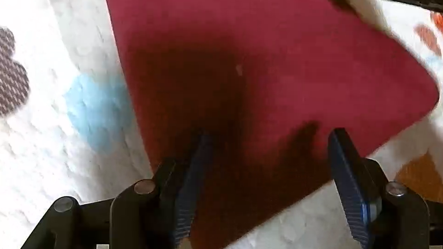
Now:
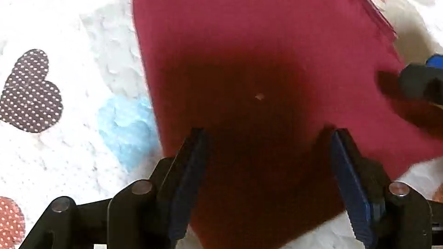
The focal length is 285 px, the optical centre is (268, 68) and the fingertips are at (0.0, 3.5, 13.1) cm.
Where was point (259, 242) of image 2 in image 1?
[238, 224]
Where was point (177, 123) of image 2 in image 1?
[151, 105]
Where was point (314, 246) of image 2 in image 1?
[288, 225]
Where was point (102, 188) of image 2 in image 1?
[71, 173]
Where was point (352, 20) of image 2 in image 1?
[325, 7]
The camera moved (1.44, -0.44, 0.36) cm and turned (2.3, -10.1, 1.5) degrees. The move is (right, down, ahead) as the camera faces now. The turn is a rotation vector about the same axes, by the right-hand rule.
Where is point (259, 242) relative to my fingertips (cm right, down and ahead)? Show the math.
In image 1: (238, 224)
Lens distortion: noticeable, but triangulation still works here
Without the rotation = (238, 224) rotated by (-2.3, 10.1, -1.5) degrees = (293, 239)
Parallax in x = 293 - 259 = 34 px
Pixels from centre = 293 - 268 = 25 px
Depth = (focal length * move right - pixels from centre * move ahead) / parallax = (285 * 1.44 - 25 * 0.36) / 34 = (410.4 - 9) / 34 = 401.4 / 34 = 11.8 cm
Right of the camera ~ -0.4 cm
Down from the camera ~ 8.3 cm
From the fingertips = (right, down, depth) - fingertips = (-0.4, 8.3, 11.8) - (0.0, 3.5, 13.1) = (-0.4, 4.8, -1.3) cm
Between the fingers? no
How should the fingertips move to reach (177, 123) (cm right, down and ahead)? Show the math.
In image 1: (151, 105)
Lens distortion: small
Without the rotation = (151, 105) rotated by (-2.3, 10.1, -1.5) degrees = (207, 117)
Parallax in x = 207 - 177 = 30 px
Pixels from centre = 207 - 268 = -61 px
Depth = (focal length * move right - pixels from centre * move ahead) / parallax = (285 * 1.44 - (-61) * 0.36) / 30 = (410.4 - (-21.96)) / 30 = 432.36 / 30 = 14.4 cm
Right of the camera ~ -4.8 cm
Down from the camera ~ 2.9 cm
From the fingertips = (right, down, depth) - fingertips = (-4.8, 2.9, 14.4) - (0.0, 3.5, 13.1) = (-4.8, -0.6, 1.3) cm
Between the fingers? maybe
